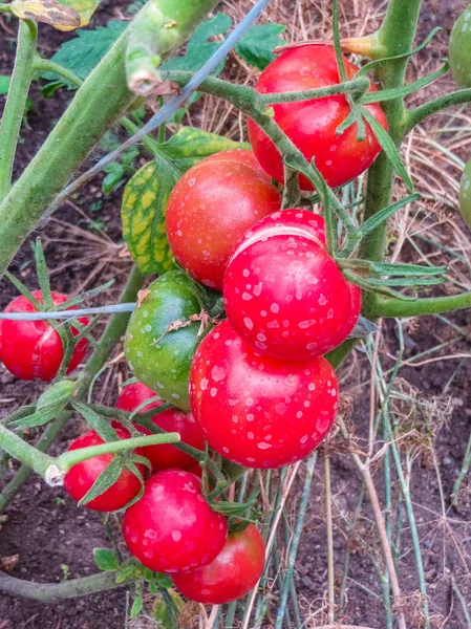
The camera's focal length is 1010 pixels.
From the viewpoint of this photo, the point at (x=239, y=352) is 40.5 centimetres away.
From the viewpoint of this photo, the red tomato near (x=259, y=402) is 40.2 centimetres away.
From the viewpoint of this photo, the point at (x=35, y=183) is 37.6 centimetres away.
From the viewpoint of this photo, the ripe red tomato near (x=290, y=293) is 37.3 centimetres away.
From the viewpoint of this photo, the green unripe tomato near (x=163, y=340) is 48.5 centimetres away.
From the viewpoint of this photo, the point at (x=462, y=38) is 47.6 centimetres away.
